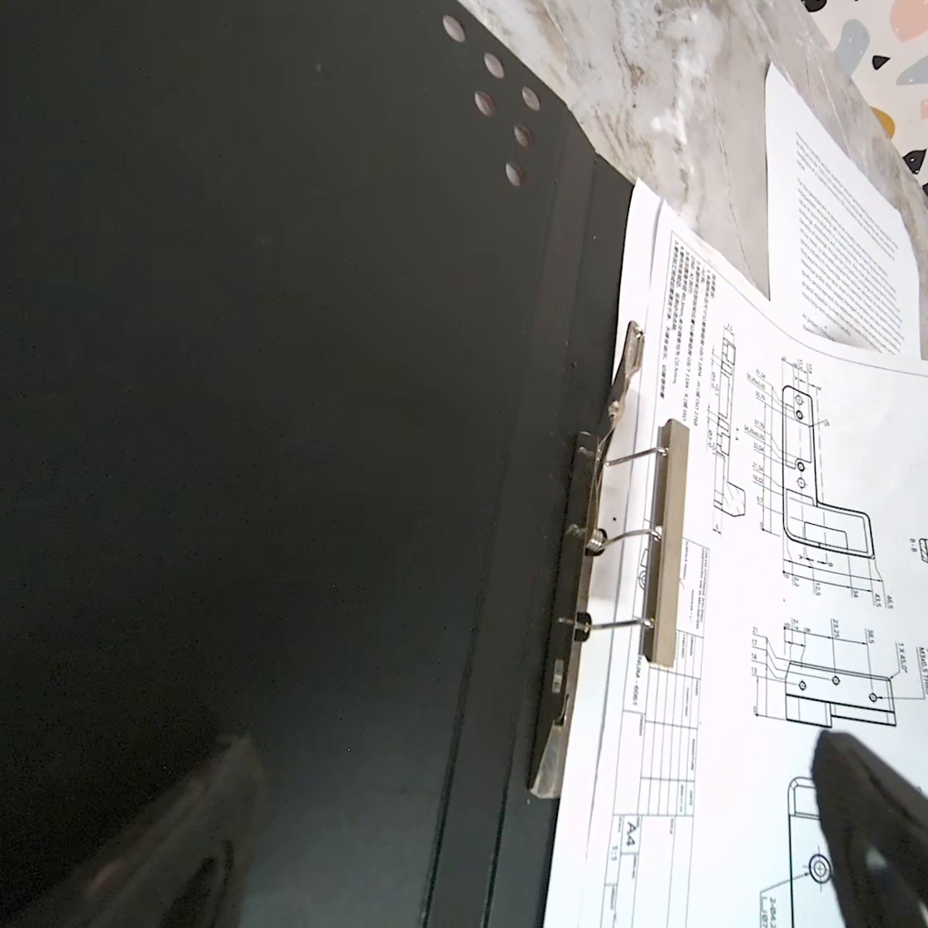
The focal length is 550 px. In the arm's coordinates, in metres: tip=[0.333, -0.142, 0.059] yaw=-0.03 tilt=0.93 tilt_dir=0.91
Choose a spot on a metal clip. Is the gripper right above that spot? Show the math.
Metal clip: pixel (666, 537)
Spot straight below the gripper: (415, 732)
Gap right in the picture ≈ 0.068 m
Gap up in the picture ≈ 0.044 m
Picture right, in the arm's axes = (cos(yaw), sin(yaw)) = (cos(-0.03), sin(-0.03)) = (1.000, -0.030)
Picture up, in the arm's axes = (-sin(yaw), cos(yaw)) = (0.030, 1.000)
Move = gap right × picture right + gap up × picture up = 0.068 × (1.000, -0.030) + 0.044 × (0.030, 1.000) = (0.069, 0.042) m
Goal = tip + move = (0.333, -0.142) + (0.069, 0.042) = (0.402, -0.100) m
Distance to move = √(0.069² + 0.042²) = 0.081 m
Lined up (within 0.02 m)? 0.081 ≥ 0.02, so no
